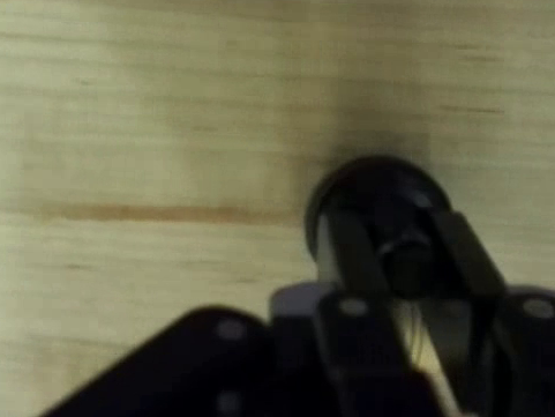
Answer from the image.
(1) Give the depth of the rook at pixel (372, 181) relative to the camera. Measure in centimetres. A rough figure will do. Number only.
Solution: 17
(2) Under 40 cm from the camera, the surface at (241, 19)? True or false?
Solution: True
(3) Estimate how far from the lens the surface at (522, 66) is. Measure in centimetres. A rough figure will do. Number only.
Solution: 19
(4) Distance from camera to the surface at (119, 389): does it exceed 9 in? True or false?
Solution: False
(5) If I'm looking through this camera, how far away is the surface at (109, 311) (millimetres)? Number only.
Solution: 201
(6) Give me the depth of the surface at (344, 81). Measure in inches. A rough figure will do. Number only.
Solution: 7
